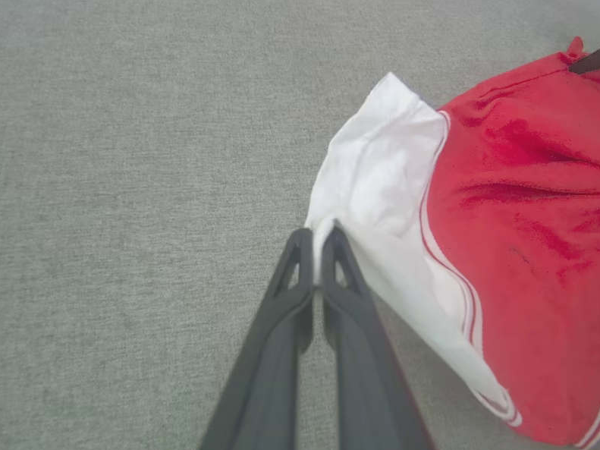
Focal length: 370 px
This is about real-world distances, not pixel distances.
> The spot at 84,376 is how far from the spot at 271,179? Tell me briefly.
I'd say 0.129 m.
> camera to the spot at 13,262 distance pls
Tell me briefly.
Roughly 0.185 m.
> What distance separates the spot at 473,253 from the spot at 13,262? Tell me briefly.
roughly 0.237 m
